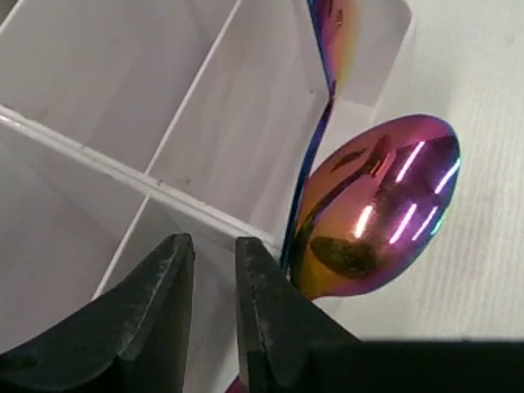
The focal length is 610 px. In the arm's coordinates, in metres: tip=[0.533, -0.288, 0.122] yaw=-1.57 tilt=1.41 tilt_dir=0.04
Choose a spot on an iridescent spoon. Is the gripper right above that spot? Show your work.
Iridescent spoon: pixel (378, 197)
Going straight down, the gripper lands at: (273, 344)
Error right in the image ≈ 0.041 m
Error up in the image ≈ 0.011 m
Image right, in the arm's axes = (cos(yaw), sin(yaw)) = (cos(-1.57), sin(-1.57)) = (0.001, -1.000)
Image up, in the arm's axes = (-sin(yaw), cos(yaw)) = (1.000, 0.001)
Move = error right × image right + error up × image up = 0.041 × (0.001, -1.000) + 0.011 × (1.000, 0.001) = (0.011, -0.041) m
Goal = tip + move = (0.533, -0.288) + (0.011, -0.041) = (0.544, -0.329) m
Distance to move = √(0.011² + (-0.041)²) = 0.042 m
Lined up (within 0.02 m)? 0.042 ≥ 0.02, so no
